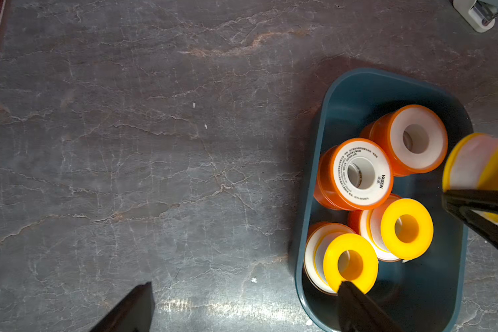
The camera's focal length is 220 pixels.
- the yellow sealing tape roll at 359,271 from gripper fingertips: 18 centimetres
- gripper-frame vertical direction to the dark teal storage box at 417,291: down
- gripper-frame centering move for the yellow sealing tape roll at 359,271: right by 12 centimetres and down by 10 centimetres
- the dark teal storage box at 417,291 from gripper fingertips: 26 centimetres
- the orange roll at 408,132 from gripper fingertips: 26 centimetres
